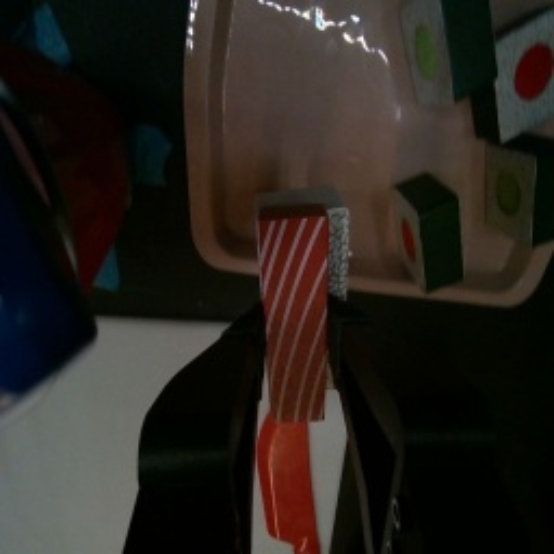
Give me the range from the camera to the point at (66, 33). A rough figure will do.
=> 16cm
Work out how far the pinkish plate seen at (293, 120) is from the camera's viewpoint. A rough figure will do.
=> 18cm
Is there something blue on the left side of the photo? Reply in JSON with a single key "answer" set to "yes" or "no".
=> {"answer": "yes"}
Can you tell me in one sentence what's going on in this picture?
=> In a dimly lit scene, a black gripper holds a block that looks like toy sushi at the edge of a shiny pinkish plate, with more sushi-like pieces at the right and a blue object at the left.
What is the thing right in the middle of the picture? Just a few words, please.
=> A red block with pale diagonal stripes
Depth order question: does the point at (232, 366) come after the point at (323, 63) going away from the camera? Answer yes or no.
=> no
